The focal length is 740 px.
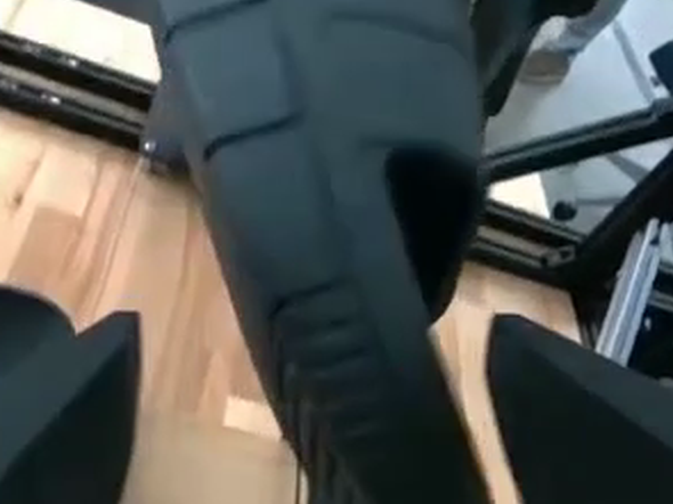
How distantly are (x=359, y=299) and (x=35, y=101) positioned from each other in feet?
1.873

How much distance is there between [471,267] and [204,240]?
25.6cm

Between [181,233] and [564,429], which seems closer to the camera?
[564,429]

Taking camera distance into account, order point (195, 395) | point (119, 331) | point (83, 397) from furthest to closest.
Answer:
point (195, 395), point (119, 331), point (83, 397)

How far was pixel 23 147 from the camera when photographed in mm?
562

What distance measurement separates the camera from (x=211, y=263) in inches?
22.29

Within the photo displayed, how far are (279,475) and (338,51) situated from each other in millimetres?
253

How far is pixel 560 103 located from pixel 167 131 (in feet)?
8.285

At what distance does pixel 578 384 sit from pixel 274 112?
0.153 ft

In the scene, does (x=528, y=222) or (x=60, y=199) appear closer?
(x=60, y=199)

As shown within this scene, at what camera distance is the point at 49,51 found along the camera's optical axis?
0.626m

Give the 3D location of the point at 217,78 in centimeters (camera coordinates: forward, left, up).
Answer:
(8.9, 1.5, 2.1)

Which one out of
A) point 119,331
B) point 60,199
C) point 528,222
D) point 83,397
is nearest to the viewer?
point 83,397

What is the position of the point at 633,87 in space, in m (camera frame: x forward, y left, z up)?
(3.250, -1.250, 0.703)

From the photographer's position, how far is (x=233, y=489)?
30.3 centimetres

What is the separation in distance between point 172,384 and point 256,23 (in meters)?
0.425

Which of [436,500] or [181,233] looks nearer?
[436,500]

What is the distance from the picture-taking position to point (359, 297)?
0.090m

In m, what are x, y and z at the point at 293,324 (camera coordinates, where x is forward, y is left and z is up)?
(0.090, 0.006, -0.009)

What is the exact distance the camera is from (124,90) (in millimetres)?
636

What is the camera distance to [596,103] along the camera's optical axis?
3.009m

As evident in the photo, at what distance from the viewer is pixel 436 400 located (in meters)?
0.095

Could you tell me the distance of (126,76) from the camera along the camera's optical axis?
25.42 inches
